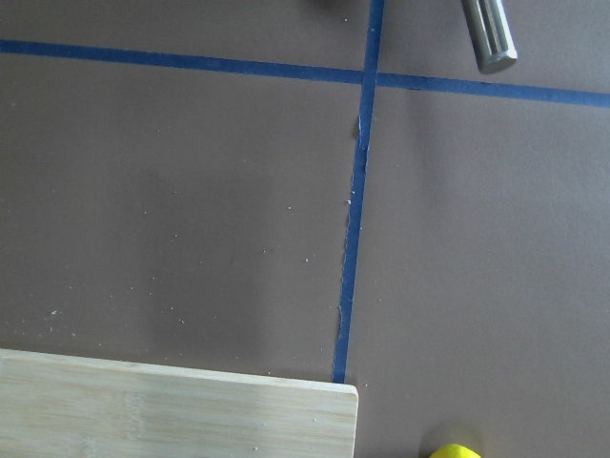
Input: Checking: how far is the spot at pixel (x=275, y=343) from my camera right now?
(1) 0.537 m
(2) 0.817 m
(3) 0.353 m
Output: 3
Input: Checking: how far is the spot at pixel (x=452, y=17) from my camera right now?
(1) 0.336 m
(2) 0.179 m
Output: 1
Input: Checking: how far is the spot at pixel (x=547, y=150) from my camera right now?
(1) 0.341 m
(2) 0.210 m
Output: 1
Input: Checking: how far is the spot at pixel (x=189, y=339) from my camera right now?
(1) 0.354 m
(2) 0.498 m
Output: 1
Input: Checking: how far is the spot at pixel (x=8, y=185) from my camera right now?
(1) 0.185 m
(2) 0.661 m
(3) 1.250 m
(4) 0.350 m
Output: 4
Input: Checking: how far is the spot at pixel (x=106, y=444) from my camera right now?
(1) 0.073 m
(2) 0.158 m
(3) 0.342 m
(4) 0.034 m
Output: 3
